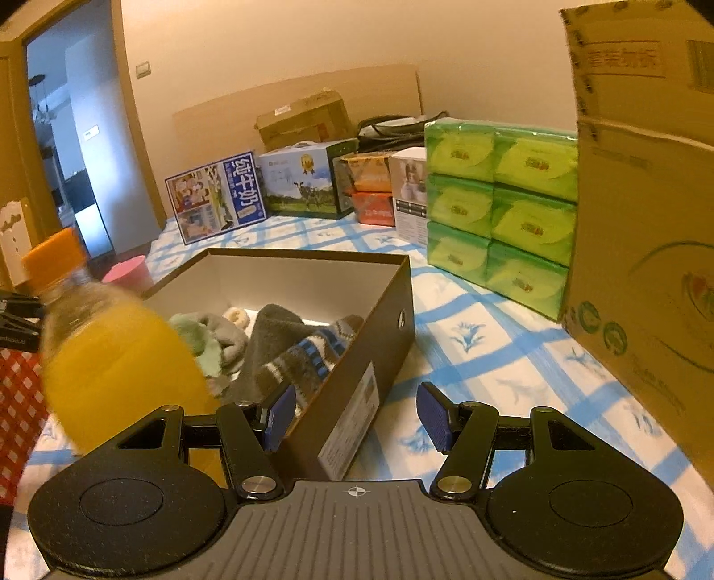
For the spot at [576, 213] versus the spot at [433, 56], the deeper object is the spot at [433, 56].
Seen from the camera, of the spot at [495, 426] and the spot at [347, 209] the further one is the spot at [347, 209].
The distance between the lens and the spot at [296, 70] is 1.394 m.
